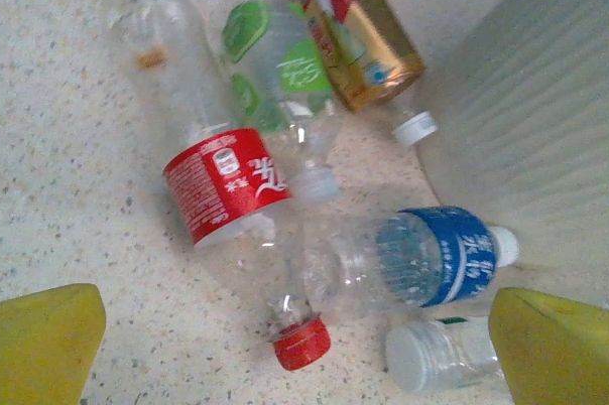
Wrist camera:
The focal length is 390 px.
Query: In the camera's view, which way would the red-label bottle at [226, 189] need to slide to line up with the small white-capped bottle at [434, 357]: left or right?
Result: Right
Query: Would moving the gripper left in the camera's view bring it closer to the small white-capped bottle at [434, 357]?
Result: No
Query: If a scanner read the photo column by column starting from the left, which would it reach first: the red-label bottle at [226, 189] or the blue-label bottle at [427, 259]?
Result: The red-label bottle
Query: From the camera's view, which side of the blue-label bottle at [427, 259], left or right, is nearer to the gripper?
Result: Left
